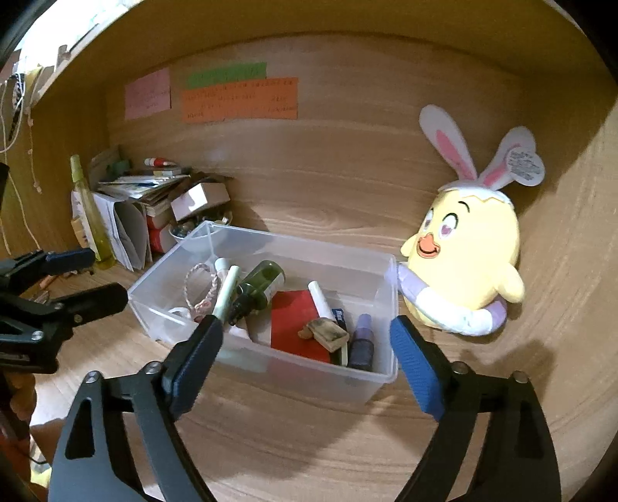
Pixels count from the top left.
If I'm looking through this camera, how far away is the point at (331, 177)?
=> ~333 millimetres.
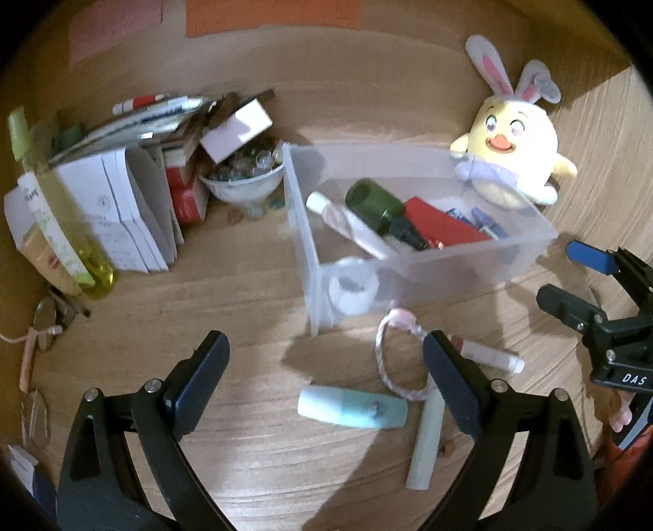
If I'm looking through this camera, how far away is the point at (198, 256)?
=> ~232 millimetres.
